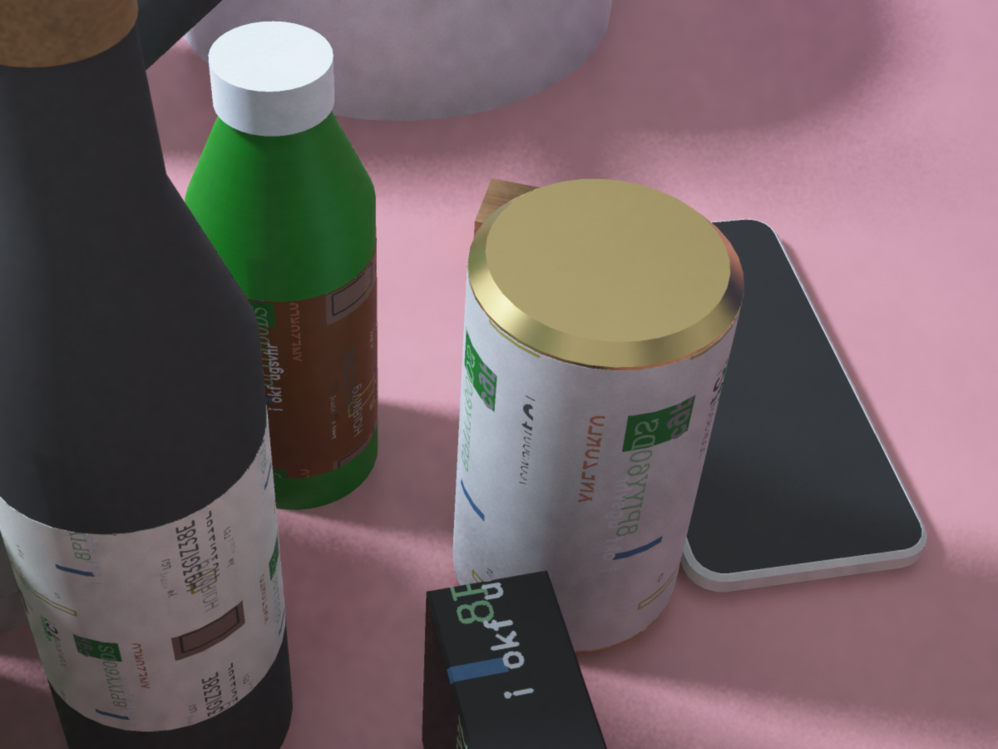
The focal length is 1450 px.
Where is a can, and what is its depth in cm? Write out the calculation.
Position in the image: (590, 395)
Edges: (461, 383), (708, 442)
Size in the image = sqrt((708 - 461)^2 + (442 - 383)^2) = 254 px
Actual size ≈ 6.3 cm
Depth = focal length * actual size / size in the image = 1450 * 6.3 / 254 = 36.0 cm
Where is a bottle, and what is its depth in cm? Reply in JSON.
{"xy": [296, 252], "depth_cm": 36.8}
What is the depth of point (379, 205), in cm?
54.1
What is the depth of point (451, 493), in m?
0.448
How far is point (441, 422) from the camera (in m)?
0.468
